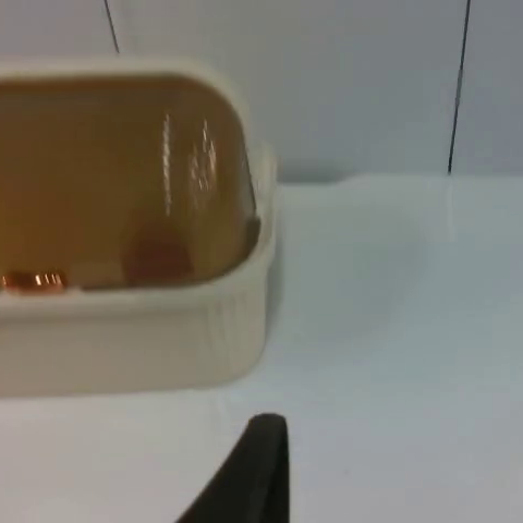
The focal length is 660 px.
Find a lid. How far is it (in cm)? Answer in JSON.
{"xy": [111, 180], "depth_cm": 52.5}
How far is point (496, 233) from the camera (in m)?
0.760
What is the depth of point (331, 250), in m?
0.745
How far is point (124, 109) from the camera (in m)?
0.520
